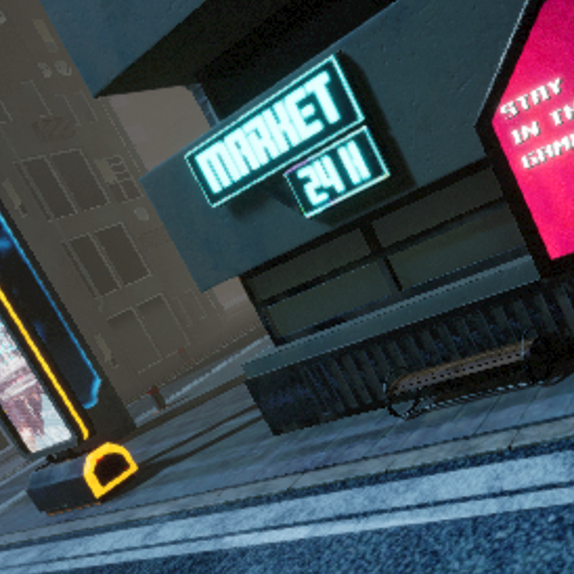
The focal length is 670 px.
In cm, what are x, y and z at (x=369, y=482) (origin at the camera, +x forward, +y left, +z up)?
(576, -74, -172)

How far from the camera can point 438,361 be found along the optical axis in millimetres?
6698

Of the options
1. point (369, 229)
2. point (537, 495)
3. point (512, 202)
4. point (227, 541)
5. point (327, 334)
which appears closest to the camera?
point (537, 495)

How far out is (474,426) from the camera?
18.0ft

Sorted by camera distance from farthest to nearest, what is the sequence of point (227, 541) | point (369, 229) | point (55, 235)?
1. point (55, 235)
2. point (369, 229)
3. point (227, 541)

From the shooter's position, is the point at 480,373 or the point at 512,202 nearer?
the point at 512,202

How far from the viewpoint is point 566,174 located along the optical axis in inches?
209

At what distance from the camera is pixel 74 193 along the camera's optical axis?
26.5 m

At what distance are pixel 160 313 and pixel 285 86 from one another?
69.9 ft

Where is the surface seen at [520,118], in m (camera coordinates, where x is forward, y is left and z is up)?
(5.41, -1.96, 1.41)

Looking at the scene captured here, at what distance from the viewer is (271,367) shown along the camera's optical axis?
8280mm

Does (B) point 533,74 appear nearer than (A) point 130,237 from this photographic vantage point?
Yes

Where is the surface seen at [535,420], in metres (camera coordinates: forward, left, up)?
(4.97, -1.96, -1.05)

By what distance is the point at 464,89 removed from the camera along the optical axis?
5635 mm

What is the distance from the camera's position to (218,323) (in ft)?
101

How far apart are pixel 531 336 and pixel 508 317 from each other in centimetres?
28

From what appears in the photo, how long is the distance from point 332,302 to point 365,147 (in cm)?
213

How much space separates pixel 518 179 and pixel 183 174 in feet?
12.5

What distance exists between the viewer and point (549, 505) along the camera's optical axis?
3825 millimetres

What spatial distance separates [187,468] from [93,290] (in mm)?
16770

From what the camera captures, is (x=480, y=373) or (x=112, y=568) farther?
(x=112, y=568)

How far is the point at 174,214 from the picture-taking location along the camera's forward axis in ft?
27.3

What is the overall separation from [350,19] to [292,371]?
13.2 ft
